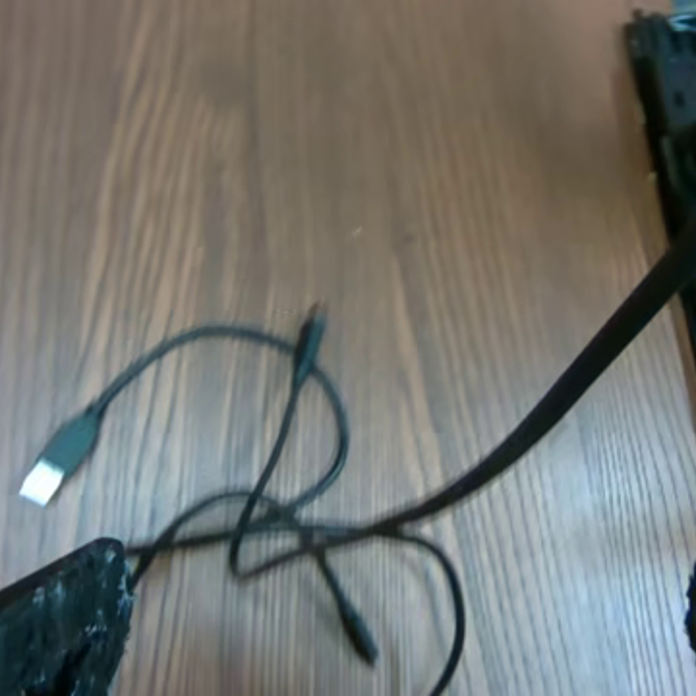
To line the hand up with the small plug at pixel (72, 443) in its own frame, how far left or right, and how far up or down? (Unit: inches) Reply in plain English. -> Move 6.3 inches to the left and 3.7 inches down.
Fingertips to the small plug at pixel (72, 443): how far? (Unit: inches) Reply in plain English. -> My estimate: 9.8 inches.
